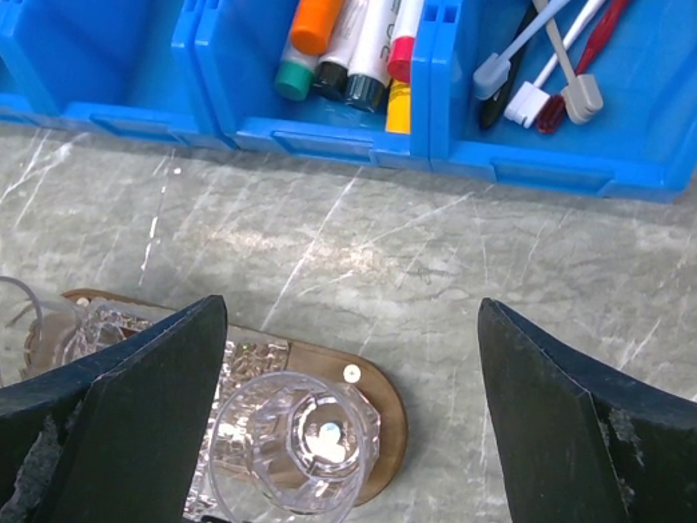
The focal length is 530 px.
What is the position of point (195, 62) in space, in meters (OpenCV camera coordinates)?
(-0.099, -0.130, 0.340)

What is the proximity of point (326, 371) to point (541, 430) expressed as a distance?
0.273m

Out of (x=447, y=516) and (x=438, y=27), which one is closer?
(x=438, y=27)

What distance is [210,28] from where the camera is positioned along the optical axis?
328mm

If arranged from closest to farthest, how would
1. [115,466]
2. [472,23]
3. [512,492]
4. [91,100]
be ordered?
[115,466] < [512,492] < [472,23] < [91,100]

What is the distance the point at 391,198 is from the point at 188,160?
17.9cm

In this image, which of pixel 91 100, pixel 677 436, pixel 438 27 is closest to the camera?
pixel 677 436

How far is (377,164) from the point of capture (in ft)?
1.227

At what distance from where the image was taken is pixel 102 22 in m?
0.437

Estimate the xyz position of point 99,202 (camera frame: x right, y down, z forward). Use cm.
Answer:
(-21.7, -5.2, 46.2)

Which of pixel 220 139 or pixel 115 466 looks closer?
pixel 115 466

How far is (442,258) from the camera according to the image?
0.379 metres

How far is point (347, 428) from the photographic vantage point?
34.1 centimetres

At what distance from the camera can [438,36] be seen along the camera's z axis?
289mm

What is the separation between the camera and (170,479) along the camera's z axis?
11.3cm

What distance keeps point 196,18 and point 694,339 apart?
38.2cm

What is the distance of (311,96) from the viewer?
16.61 inches

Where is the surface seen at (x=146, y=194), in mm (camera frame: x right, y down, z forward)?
(-172, -58, 452)

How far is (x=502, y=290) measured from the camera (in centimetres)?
36.5

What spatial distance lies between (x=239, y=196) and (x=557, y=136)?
0.249 meters

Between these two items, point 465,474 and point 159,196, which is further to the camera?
point 159,196

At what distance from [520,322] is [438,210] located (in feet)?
0.890
